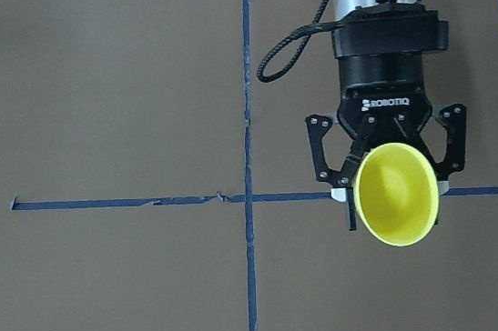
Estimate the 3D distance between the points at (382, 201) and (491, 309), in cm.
35.6
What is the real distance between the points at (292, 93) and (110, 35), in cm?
28.4
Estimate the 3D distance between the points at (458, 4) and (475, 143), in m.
0.234
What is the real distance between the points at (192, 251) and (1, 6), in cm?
47.4
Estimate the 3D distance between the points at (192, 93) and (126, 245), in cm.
22.8
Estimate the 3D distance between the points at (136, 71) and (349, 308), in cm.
44.4
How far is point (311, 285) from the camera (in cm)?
79.0
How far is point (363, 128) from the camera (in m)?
0.545
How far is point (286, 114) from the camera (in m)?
0.875
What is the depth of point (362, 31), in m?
0.469
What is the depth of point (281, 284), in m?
0.788
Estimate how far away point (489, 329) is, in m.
0.779
